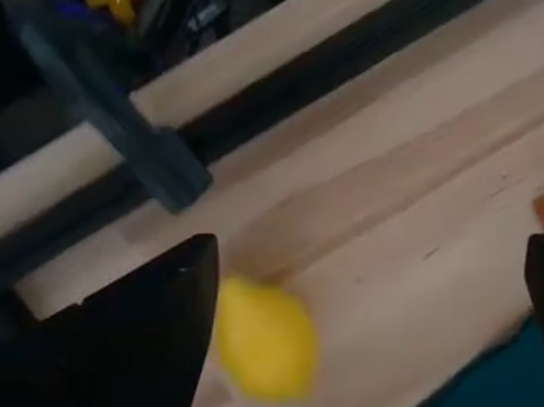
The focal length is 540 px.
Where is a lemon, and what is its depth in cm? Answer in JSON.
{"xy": [267, 341], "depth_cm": 23.4}
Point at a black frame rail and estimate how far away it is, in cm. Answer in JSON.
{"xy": [339, 75], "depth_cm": 23.3}
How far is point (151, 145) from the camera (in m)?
0.204
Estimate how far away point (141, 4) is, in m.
0.986
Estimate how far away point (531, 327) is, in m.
0.266
